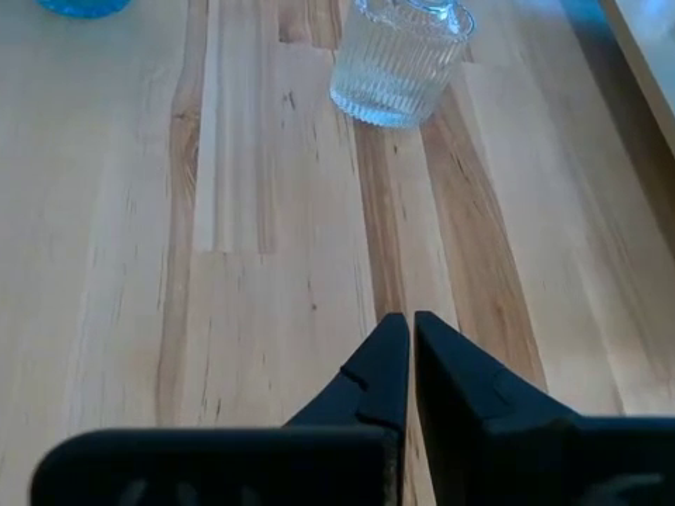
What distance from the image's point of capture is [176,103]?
259mm

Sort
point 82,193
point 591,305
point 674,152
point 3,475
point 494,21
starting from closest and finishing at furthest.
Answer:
1. point 3,475
2. point 82,193
3. point 591,305
4. point 674,152
5. point 494,21

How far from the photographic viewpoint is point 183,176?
0.24 meters

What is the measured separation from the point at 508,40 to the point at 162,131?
0.28 m

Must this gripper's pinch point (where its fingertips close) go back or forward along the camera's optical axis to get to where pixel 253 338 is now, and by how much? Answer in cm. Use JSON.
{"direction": "forward", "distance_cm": 10.1}

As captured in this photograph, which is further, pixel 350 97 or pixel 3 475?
pixel 350 97

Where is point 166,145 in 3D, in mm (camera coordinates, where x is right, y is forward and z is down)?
(-89, 245, -57)

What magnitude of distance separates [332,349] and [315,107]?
5.88 inches

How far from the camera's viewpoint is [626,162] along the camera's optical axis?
1.050 feet

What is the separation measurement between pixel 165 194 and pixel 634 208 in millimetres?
299

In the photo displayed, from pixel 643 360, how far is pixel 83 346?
0.28m

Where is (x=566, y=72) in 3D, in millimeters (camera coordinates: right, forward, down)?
(184, 354, -146)

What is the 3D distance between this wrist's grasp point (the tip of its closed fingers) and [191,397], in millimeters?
122

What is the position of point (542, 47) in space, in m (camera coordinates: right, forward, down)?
(0.168, 0.361, -0.169)

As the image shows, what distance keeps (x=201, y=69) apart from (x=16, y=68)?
9.2cm

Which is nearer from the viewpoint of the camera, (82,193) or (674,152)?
(82,193)

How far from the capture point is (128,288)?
0.681ft

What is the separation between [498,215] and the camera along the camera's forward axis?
10.68 inches

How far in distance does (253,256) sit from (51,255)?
0.286 ft

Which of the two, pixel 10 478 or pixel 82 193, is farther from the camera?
pixel 82 193

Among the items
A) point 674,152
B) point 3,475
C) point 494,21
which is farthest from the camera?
point 494,21

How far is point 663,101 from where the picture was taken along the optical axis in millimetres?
290

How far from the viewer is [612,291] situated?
264 mm

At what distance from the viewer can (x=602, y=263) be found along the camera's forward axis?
0.27 metres

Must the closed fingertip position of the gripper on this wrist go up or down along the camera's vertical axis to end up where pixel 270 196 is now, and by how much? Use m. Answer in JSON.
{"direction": "up", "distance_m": 0.049}

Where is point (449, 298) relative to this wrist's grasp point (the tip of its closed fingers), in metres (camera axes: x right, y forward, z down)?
(0.042, 0.131, 0.006)

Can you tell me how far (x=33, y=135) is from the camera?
0.760 feet
